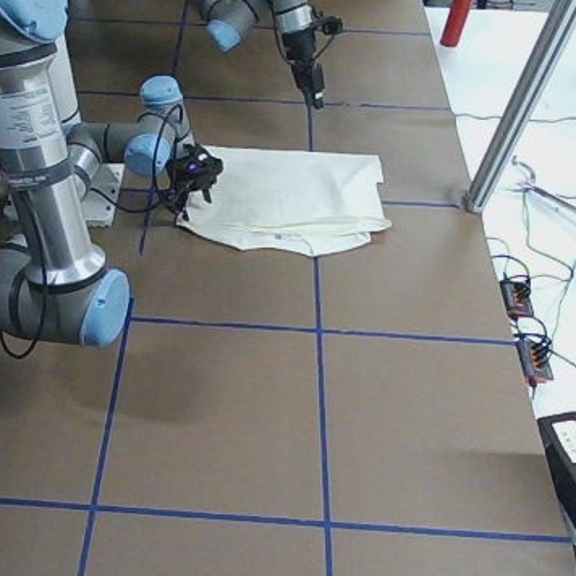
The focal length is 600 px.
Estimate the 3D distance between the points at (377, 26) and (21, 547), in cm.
186.8
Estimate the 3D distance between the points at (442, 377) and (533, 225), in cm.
66.0
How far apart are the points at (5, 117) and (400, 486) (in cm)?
84.2
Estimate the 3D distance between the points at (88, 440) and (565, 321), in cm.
110.2
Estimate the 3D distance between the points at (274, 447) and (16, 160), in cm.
65.1
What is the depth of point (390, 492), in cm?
103.6
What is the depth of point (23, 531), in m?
0.996
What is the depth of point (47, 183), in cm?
74.1
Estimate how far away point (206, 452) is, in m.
1.078
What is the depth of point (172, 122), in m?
1.073
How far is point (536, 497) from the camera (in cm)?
103.1
